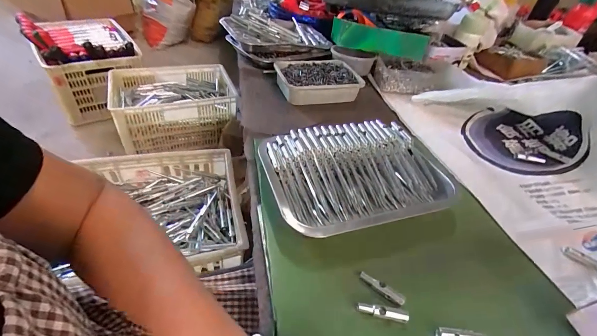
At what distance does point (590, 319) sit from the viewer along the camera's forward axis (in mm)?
287

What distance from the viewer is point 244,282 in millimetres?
421

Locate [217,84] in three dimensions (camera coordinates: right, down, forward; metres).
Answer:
(-0.366, -0.379, 1.316)

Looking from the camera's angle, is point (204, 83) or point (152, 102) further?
point (204, 83)

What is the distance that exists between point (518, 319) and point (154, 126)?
45.43 inches

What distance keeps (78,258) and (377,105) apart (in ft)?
1.919

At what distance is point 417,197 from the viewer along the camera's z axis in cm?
42.0

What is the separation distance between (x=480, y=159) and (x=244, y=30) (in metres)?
0.604

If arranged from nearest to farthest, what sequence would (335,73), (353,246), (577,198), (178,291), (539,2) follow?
1. (178,291)
2. (353,246)
3. (577,198)
4. (335,73)
5. (539,2)

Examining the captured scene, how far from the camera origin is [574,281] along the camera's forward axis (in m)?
0.351

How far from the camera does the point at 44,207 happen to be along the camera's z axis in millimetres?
241

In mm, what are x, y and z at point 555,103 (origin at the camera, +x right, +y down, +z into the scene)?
(469, -117, 530)

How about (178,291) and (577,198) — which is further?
(577,198)

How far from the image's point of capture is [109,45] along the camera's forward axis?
1251 mm

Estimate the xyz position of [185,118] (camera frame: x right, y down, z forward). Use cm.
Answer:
(-44.4, -19.2, 114.0)

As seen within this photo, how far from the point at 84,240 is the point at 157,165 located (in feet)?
2.015

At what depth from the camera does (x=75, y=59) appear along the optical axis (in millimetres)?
1134

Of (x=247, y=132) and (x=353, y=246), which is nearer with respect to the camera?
(x=353, y=246)

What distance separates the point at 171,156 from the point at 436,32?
0.828 m

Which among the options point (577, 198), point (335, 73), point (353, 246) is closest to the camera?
point (353, 246)

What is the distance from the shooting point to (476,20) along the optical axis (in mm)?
765

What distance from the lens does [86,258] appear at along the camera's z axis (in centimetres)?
26.0
